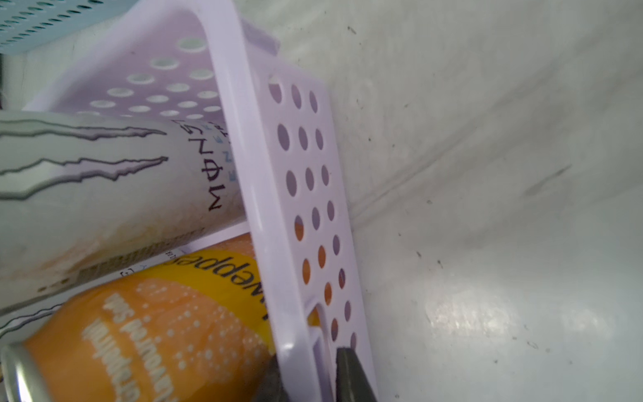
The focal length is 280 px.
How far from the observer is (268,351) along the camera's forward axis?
0.283 ft

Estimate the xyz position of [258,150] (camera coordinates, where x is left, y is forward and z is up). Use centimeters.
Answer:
(1.6, 7.1, 1.2)

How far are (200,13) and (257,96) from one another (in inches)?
0.98

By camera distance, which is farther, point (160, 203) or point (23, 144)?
point (160, 203)

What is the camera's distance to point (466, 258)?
0.405 ft

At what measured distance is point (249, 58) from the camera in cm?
7.1

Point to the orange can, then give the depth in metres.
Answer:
[169, 344], 0.072 metres

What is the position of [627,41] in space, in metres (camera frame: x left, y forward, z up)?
(-0.098, 0.092, 0.047)

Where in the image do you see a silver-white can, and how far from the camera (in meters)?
(57, 181), 0.077 meters

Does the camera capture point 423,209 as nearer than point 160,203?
No

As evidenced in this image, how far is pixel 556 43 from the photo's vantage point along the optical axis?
0.326ft

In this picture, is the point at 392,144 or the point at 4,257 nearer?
the point at 4,257

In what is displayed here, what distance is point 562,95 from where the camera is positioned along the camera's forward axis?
0.101m

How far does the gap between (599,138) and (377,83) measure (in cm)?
8.3

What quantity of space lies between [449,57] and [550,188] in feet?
0.200

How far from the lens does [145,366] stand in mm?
67

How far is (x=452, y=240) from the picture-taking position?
0.125 metres

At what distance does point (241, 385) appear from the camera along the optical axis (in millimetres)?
78
